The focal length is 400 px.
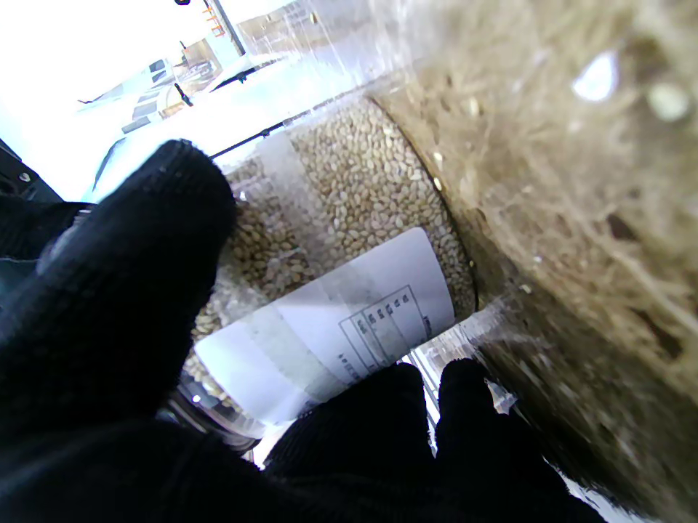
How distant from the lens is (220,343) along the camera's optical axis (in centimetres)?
9.4

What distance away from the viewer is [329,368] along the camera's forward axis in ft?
0.327

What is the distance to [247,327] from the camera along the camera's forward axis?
93 mm

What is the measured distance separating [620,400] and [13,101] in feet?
11.717

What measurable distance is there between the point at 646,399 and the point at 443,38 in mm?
65

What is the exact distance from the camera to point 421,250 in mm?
96

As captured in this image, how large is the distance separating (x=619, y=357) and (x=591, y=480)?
0.062m

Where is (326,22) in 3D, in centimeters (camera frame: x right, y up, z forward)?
(-0.7, 7.5, 12.5)

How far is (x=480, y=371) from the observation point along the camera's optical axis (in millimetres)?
140

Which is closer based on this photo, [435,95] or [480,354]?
[435,95]

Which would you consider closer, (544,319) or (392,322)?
(544,319)

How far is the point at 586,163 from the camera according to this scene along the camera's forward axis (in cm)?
4.5

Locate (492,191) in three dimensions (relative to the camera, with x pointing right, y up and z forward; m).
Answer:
(0.027, 0.013, 0.073)

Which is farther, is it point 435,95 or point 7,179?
point 7,179

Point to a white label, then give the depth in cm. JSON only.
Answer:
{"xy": [334, 320], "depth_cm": 9.6}

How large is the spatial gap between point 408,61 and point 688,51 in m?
0.060

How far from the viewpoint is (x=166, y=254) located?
2.67 inches

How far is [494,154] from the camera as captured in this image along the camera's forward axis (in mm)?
66
